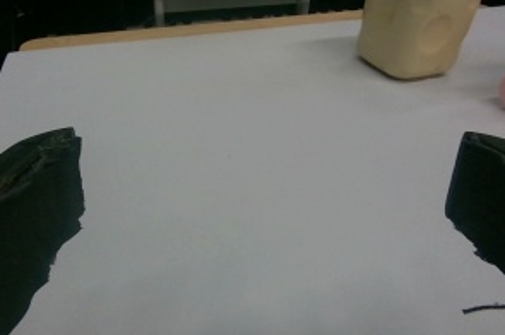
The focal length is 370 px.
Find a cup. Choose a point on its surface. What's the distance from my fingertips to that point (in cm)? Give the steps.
Where the fingertips would meet: at (263, 151), depth ~ 11.2 cm
Cup: at (421, 9), depth ~ 33.0 cm
Forward = object depth - fingertip depth = 33.0 - 11.2 = 21.8 cm
Right of the fingertips ~ 16.3 cm
Down from the fingertips ~ -11.5 cm
Total distance = sqrt(forward**2 + right**2 + down**2) = sqrt(21.8**2 + 16.3**2 + (-11.5)**2) = 29.5 cm
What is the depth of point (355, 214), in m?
0.22
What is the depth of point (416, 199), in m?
0.24
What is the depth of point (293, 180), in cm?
24.7
